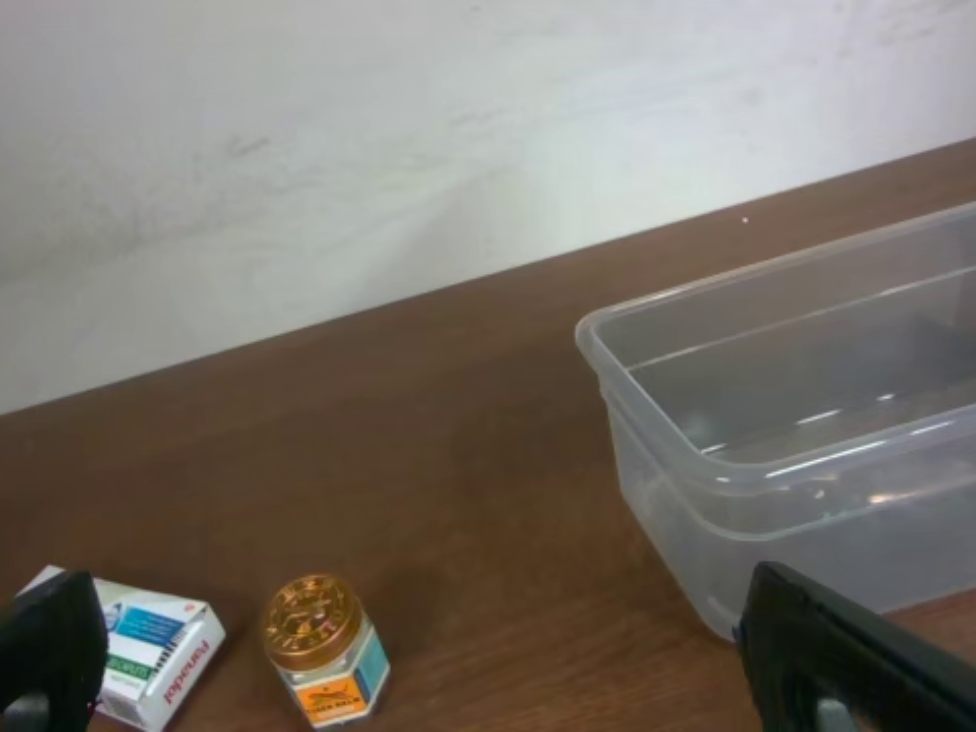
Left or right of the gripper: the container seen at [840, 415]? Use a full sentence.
To grasp the container seen at [840, 415], the jaws have to slide right.
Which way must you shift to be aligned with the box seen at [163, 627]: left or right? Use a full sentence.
To line up with the box seen at [163, 627], the gripper must shift left.
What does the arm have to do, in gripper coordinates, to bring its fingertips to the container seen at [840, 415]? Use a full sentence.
The fingertips will meet the container seen at [840, 415] after a gripper-frame move of 22.3 centimetres right, 10.7 centimetres down and 23.7 centimetres forward.
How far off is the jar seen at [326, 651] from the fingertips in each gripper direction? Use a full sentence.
I can touch the jar seen at [326, 651] with my fingertips by moving 3.9 centimetres left, 13.5 centimetres down and 10.7 centimetres forward.
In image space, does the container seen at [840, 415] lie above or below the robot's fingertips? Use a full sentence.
The container seen at [840, 415] appears above the robot's fingertips in the photo.
